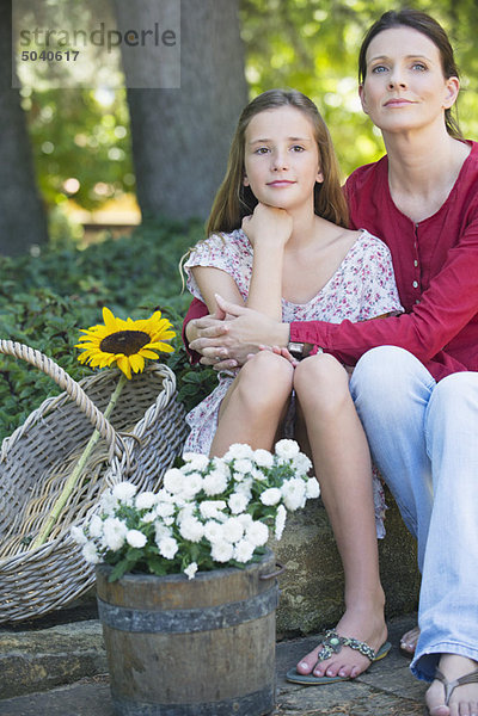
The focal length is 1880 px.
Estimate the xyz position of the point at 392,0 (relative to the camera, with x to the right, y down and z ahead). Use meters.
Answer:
(1.71, -3.97, 20.86)

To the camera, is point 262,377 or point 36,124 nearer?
point 262,377

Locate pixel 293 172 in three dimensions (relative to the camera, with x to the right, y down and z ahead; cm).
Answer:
(17, -59, 596)

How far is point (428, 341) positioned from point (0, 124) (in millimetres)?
10083

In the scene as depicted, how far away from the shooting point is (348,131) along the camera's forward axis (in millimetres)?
26969

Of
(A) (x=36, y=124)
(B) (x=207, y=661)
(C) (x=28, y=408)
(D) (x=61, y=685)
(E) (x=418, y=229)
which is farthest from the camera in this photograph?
(A) (x=36, y=124)

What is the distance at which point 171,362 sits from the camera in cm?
706

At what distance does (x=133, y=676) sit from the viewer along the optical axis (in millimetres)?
4078

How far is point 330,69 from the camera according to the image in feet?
86.0

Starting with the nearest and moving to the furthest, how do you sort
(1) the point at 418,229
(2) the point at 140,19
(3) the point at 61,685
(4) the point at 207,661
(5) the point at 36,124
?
(4) the point at 207,661, (3) the point at 61,685, (1) the point at 418,229, (2) the point at 140,19, (5) the point at 36,124

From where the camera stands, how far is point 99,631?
5156 mm

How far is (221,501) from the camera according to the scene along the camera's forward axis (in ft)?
13.4

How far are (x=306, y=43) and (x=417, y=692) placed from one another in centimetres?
1747

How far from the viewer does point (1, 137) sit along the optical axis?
15156mm

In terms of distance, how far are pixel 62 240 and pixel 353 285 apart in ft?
24.8

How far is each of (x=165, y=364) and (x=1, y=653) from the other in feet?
7.42

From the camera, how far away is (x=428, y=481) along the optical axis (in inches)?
202

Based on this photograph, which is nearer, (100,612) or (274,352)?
(100,612)

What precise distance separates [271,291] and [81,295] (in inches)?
173

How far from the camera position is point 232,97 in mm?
13750

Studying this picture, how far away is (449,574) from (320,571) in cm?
102

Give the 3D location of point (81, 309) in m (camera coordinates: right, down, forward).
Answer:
(-0.75, -0.23, 8.96)
